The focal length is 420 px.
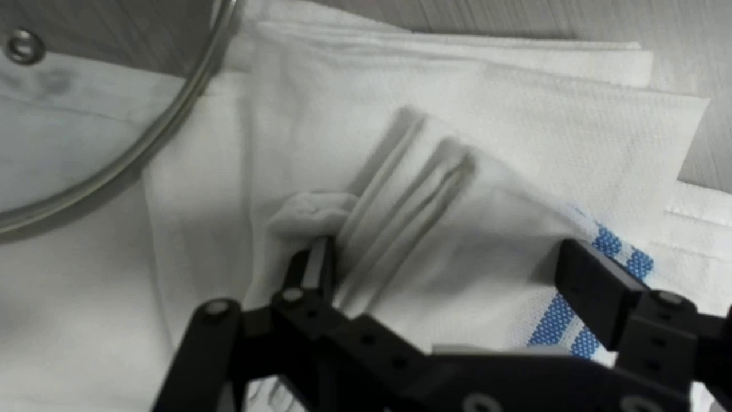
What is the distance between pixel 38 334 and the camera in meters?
0.172

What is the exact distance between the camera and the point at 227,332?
98 mm

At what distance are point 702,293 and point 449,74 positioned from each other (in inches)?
5.95

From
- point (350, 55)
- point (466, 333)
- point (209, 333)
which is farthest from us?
point (466, 333)

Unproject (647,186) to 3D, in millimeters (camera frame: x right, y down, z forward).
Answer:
(111, -8, 167)

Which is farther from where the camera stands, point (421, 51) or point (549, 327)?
point (549, 327)

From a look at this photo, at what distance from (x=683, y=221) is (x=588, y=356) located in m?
0.070

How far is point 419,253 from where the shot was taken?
153 millimetres

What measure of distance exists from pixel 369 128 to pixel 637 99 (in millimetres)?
101

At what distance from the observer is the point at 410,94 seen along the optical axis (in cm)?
14.9

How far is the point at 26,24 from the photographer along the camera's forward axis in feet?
0.456

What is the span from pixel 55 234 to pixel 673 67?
0.811ft

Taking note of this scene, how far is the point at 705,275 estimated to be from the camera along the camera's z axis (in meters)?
0.183

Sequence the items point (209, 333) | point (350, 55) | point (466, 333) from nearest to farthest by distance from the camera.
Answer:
point (209, 333)
point (350, 55)
point (466, 333)

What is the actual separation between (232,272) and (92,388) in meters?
0.085

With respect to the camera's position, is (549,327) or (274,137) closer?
(274,137)

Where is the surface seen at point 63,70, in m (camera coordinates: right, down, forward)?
(-0.104, -0.047, 0.143)

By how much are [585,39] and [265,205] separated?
13.5cm

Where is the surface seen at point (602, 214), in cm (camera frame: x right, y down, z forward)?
(9.4, 0.3, 16.8)

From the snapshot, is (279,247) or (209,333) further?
(279,247)

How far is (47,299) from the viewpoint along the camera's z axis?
168 mm

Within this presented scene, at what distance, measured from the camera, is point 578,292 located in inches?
5.82

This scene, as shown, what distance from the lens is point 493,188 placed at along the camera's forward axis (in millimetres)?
150
